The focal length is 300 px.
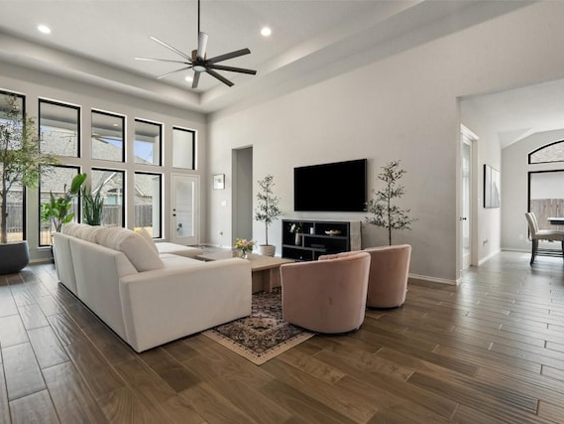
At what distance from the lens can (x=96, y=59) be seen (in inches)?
227

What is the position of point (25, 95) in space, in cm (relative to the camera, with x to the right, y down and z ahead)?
(-483, -218, 547)

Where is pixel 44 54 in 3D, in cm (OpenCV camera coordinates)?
(-428, -283, 524)

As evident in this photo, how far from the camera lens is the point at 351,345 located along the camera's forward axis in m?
2.39

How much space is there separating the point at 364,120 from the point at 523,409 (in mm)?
4410

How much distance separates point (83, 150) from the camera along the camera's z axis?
6209 mm

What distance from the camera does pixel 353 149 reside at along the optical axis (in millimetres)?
5357

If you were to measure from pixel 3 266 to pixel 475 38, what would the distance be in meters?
7.61

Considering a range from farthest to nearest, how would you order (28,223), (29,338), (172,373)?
(28,223) > (29,338) > (172,373)

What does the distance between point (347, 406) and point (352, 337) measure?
91 centimetres

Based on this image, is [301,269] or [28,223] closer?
[301,269]

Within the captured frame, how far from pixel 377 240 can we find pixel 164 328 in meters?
3.74

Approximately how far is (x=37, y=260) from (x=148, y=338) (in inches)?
198

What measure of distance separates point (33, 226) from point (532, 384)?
7.33m

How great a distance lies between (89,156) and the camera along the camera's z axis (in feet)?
20.7

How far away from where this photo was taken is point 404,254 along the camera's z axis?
324 cm

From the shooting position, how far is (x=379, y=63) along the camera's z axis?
4986 mm

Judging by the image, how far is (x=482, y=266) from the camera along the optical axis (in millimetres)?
5667

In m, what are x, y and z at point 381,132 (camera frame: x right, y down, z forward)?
(1.63, -1.31, 5.01)

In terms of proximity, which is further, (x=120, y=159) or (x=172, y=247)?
(x=120, y=159)

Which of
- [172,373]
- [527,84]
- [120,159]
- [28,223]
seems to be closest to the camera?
[172,373]

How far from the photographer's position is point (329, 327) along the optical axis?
252cm

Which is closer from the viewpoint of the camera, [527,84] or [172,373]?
[172,373]
